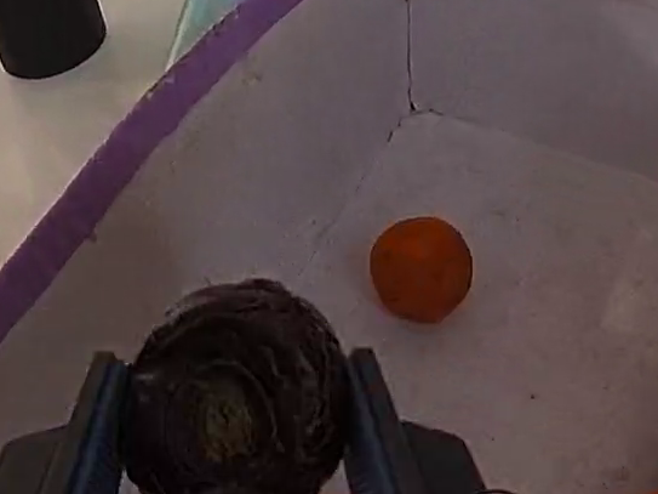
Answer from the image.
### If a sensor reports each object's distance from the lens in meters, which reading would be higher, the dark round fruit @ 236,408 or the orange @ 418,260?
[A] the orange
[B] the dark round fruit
A

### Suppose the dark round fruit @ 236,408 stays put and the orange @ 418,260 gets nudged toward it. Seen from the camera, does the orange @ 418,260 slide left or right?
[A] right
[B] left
B

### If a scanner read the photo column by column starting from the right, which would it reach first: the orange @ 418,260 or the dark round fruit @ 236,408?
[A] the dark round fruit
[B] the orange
B

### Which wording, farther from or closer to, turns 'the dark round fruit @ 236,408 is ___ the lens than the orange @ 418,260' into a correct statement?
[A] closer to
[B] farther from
A

